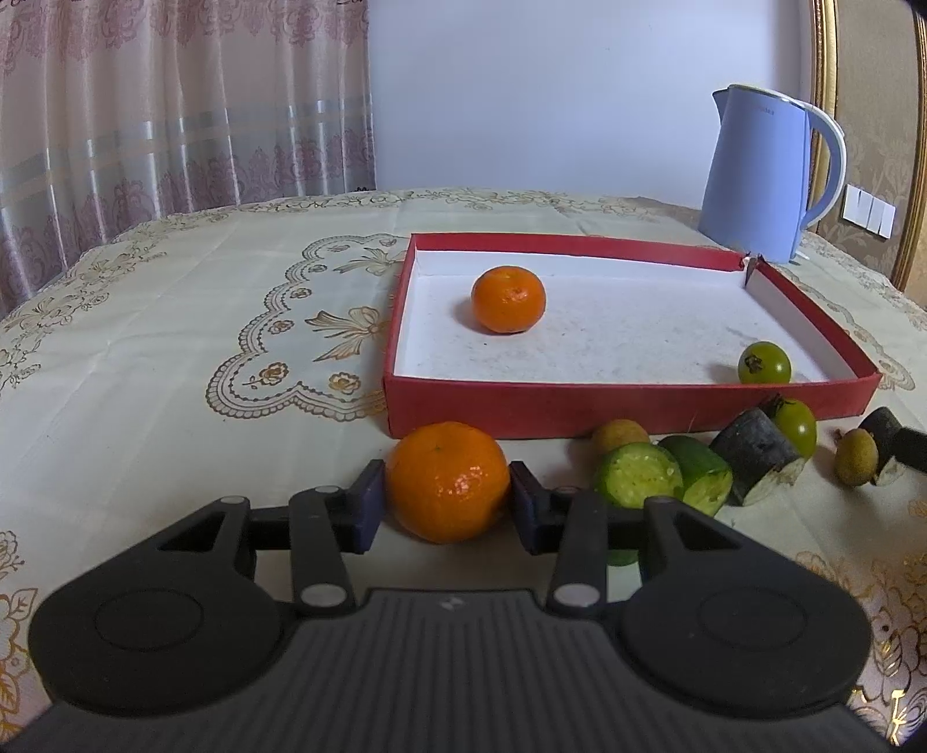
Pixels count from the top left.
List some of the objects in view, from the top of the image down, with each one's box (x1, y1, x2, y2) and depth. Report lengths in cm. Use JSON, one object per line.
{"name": "blue electric kettle", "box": [699, 84, 846, 263], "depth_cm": 42.6}
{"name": "green cherry tomato", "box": [738, 341, 791, 384], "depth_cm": 19.9}
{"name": "green cherry tomato", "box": [771, 399, 817, 459], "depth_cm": 15.7}
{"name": "dark cut yam piece", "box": [710, 408, 806, 506], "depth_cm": 14.0}
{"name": "small brown fruit", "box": [592, 419, 651, 456], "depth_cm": 16.5}
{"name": "cut green cucumber", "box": [658, 435, 733, 517], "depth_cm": 13.9}
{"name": "cut green cucumber", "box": [593, 443, 684, 509], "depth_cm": 13.4}

